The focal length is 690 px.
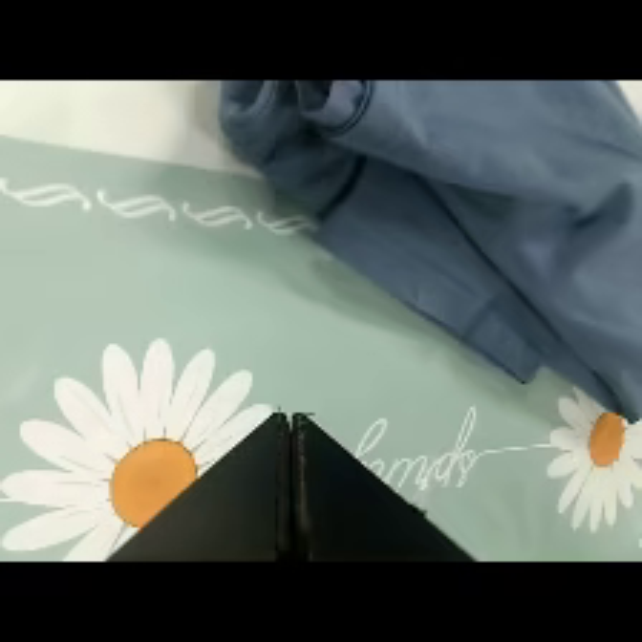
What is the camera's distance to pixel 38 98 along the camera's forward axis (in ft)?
0.805

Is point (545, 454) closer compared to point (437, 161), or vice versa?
point (437, 161)

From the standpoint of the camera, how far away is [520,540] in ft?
1.354

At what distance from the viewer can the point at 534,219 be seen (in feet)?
1.090

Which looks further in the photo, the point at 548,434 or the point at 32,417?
the point at 548,434

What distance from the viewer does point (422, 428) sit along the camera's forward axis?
360mm

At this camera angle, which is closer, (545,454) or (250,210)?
(250,210)

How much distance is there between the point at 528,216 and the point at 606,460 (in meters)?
0.206

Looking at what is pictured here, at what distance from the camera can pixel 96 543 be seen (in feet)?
0.881

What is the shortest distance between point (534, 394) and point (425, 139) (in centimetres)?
19.4

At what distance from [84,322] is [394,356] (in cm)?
15.5

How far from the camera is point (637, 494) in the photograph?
1.566 feet

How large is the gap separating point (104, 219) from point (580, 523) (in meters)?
0.355

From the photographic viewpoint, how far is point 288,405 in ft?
1.022

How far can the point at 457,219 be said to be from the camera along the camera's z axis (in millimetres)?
345

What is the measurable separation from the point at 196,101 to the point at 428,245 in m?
0.135

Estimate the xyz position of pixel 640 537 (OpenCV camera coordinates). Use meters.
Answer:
(0.240, 0.145, 0.485)

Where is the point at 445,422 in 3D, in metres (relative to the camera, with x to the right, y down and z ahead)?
(0.078, 0.048, 0.368)

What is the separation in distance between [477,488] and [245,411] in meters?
0.160

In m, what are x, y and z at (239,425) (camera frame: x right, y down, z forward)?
(-0.026, 0.041, 0.299)

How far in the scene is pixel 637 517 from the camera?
1.577ft
